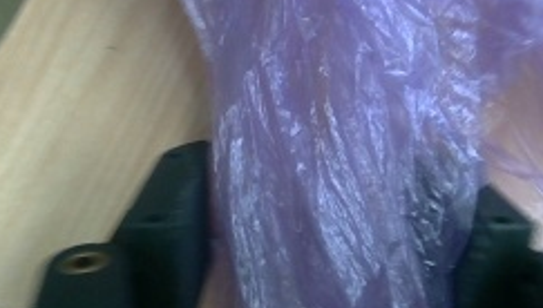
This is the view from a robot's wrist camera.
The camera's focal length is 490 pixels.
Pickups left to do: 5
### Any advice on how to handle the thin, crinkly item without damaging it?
Grip gently and avoid tearing it.

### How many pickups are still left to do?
There are 5 pickups left to do.

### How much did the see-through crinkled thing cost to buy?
Can't tell its price from a photo.

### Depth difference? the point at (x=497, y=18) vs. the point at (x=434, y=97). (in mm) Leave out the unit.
34

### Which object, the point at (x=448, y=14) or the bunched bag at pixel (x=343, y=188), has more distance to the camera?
point at (x=448, y=14)

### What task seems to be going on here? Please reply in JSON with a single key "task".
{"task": "handling a thin purple plastic bag"}

